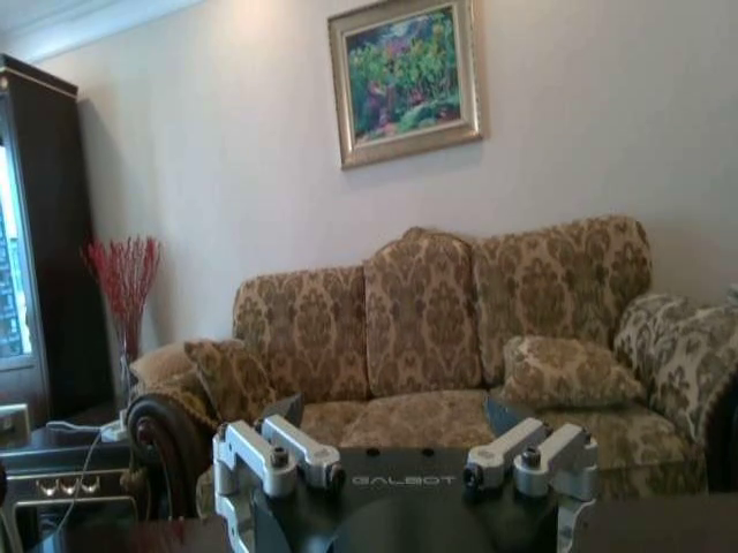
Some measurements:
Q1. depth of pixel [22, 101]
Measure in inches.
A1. 85.9 in

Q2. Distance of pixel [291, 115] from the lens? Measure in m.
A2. 2.227 m

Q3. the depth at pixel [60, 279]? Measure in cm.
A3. 229.2 cm

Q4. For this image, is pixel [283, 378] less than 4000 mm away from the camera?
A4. Yes

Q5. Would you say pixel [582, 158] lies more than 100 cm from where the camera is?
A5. Yes

